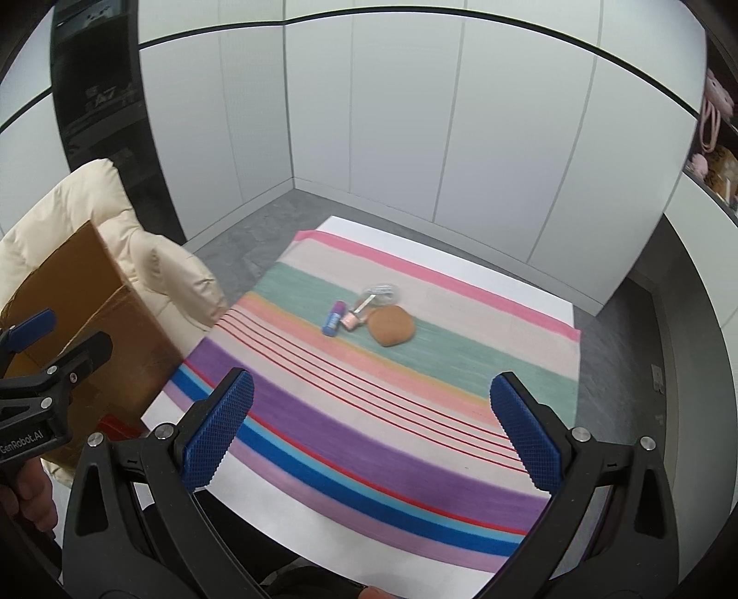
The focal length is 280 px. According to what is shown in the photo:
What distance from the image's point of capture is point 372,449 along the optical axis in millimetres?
289

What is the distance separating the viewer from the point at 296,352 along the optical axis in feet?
1.23

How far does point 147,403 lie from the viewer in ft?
0.97

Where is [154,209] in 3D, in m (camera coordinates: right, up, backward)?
(-0.914, 0.341, -0.916)

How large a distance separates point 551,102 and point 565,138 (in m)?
0.13

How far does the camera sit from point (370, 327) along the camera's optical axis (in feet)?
1.31

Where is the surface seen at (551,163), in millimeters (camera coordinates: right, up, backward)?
(646, 451, -783)

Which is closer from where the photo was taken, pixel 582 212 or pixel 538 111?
pixel 538 111

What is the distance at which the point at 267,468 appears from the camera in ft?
0.86

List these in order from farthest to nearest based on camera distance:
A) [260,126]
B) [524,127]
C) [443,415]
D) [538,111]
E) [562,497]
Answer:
[260,126] > [524,127] > [538,111] > [443,415] > [562,497]

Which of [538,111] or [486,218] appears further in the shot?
[486,218]

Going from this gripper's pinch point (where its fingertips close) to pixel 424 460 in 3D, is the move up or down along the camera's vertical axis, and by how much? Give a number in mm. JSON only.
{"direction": "down", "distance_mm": 159}

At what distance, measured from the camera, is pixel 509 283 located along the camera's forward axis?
0.48 metres

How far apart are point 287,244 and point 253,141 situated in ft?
1.90

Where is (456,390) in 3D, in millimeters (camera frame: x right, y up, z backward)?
(113, -132, -342)

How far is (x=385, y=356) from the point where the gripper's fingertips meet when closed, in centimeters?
25.4

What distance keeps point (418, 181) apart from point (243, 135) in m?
0.87

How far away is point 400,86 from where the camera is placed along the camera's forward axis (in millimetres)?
906

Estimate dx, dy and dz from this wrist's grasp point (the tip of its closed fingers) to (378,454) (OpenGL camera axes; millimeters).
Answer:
(9, -151, -156)

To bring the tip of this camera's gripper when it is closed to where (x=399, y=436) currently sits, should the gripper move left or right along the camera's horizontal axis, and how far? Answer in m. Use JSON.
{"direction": "right", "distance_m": 0.034}

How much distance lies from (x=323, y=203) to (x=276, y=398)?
133.1 centimetres

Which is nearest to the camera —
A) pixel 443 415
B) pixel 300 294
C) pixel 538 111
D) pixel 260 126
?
pixel 443 415

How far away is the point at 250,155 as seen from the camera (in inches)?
48.73

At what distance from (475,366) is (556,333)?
177 millimetres

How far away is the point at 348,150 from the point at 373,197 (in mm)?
268

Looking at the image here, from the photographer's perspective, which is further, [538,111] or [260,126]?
[260,126]

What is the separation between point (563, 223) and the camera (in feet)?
2.92
